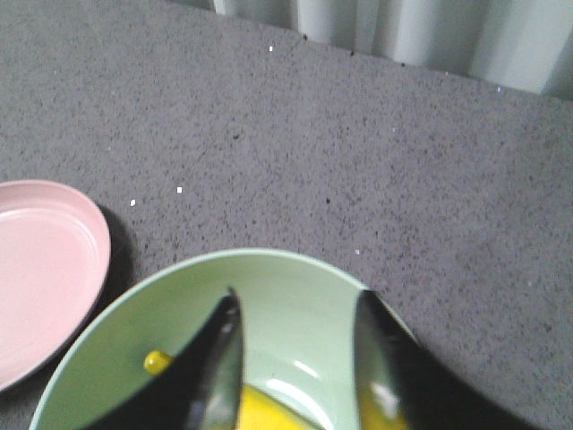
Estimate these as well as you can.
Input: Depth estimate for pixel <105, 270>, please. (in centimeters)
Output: 34.0 centimeters.
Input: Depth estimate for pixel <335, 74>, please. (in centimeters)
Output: 51.4 centimeters.
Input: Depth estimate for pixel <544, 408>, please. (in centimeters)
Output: 28.6 centimeters.
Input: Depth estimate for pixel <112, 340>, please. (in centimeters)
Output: 24.9 centimeters.
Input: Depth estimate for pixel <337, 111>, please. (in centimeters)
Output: 47.4 centimeters.
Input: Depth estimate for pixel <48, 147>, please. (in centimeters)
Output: 46.1 centimeters.
